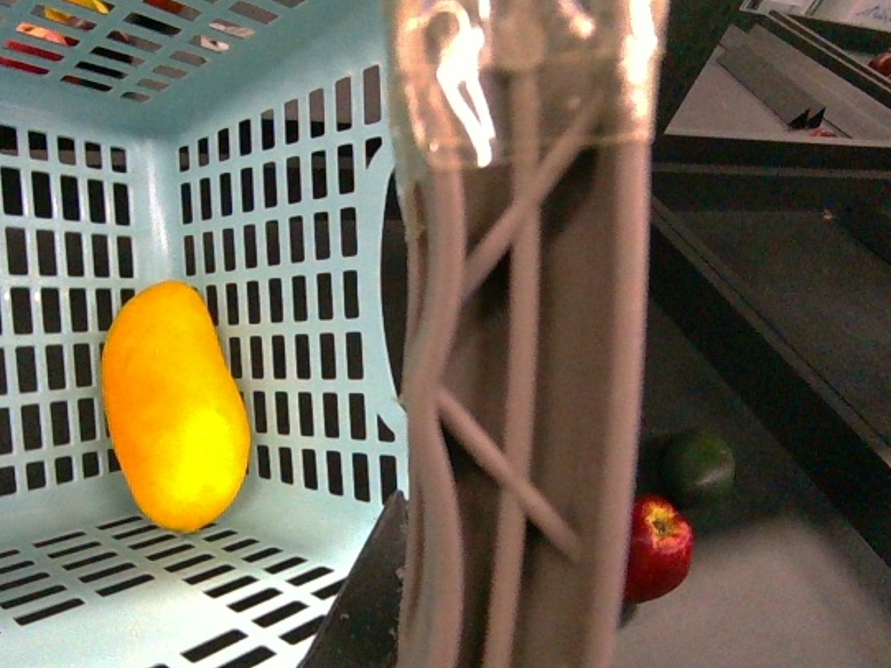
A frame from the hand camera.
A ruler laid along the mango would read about 10.9 cm.
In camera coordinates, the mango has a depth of 28.8 cm.
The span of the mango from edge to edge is 6.0 cm.
